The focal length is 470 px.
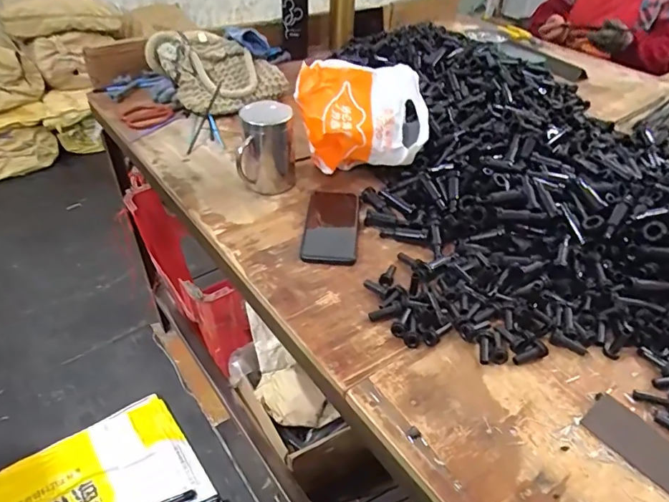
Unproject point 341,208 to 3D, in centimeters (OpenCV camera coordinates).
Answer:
(1.1, -7.0, 78.5)

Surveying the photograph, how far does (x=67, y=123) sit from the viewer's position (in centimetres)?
193.0

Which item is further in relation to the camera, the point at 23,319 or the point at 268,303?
the point at 23,319

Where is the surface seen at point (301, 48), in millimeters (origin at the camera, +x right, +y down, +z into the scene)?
(-83, -511, 1217)

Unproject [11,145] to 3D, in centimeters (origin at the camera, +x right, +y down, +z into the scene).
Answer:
(-128.8, -42.2, 187.1)

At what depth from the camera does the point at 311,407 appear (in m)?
0.98

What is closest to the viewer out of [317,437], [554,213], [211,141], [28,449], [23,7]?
[554,213]

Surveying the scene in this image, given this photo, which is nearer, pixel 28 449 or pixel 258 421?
pixel 258 421

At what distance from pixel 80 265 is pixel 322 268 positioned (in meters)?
1.27

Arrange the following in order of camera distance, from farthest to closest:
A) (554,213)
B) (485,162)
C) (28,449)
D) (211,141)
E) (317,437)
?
(28,449), (317,437), (211,141), (485,162), (554,213)

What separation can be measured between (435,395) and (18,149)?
2046 mm

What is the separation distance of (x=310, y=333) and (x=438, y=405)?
6.16 inches

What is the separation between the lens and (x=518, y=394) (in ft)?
1.58

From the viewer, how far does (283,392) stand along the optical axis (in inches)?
39.37

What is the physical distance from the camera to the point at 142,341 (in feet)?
4.64

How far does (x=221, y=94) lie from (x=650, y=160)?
2.465ft

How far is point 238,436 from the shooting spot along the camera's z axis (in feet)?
3.88

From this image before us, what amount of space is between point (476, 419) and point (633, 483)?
13.8cm

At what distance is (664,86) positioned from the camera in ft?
3.59

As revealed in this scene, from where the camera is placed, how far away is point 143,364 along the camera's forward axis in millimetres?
1410

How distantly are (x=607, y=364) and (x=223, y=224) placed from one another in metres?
0.51

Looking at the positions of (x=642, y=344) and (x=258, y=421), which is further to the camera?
(x=258, y=421)

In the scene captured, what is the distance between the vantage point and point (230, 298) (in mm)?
949
